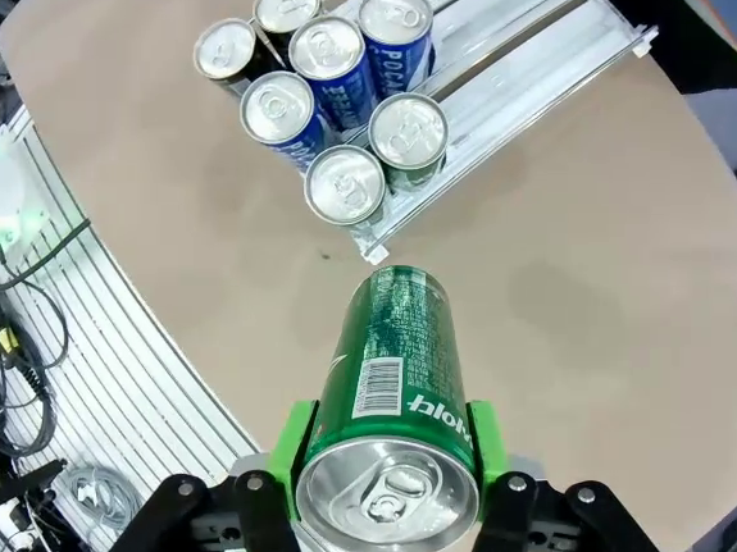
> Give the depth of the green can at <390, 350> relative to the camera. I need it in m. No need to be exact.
0.14 metres
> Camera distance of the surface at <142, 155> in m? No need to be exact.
0.45 metres
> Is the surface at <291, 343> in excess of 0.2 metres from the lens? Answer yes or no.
yes
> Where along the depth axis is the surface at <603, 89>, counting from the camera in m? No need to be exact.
0.40 metres
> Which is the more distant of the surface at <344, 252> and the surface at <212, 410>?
the surface at <212, 410>
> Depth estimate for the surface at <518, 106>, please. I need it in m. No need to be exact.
0.40 metres
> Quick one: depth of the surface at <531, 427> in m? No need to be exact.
0.43 metres
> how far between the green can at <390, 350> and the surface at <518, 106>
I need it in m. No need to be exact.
0.35 metres
